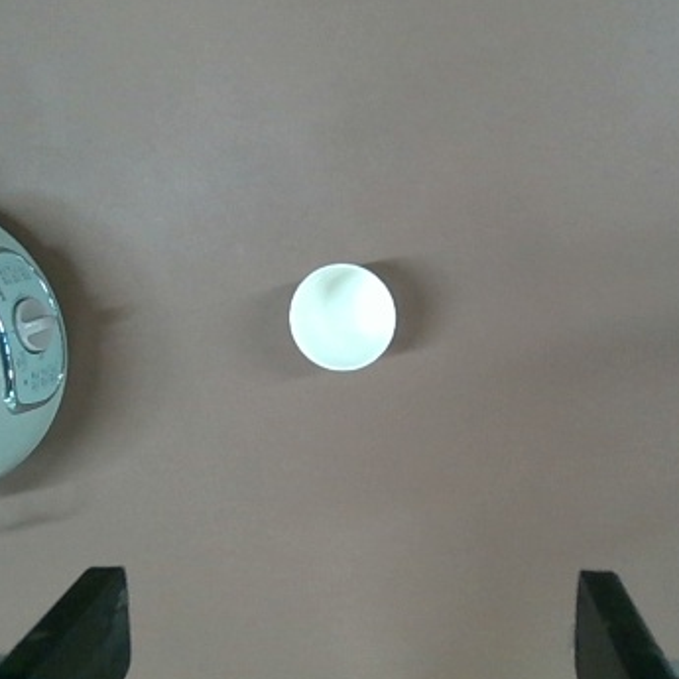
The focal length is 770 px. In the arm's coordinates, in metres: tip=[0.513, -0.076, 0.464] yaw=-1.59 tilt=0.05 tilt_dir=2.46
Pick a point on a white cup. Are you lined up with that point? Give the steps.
White cup: pixel (343, 315)
Spot straight below the gripper: (405, 326)
Gap right in the picture: about -0.046 m
Gap up in the picture: about 0.014 m
Picture right, in the arm's axes = (cos(yaw), sin(yaw)) = (cos(-1.59), sin(-1.59)) = (-0.019, -1.000)
Picture up, in the arm's axes = (-sin(yaw), cos(yaw)) = (1.000, -0.019)
Move = gap right * picture right + gap up * picture up = -0.046 * (-0.019, -1.000) + 0.014 * (1.000, -0.019) = (0.015, 0.046) m
Target = tip + move = (0.513, -0.076) + (0.015, 0.046) = (0.528, -0.030) m
Distance to move = sqrt(0.015^2 + 0.046^2) = 0.048 m
Lined up (within 0.02 m)? 0.048 >= 0.02, so no
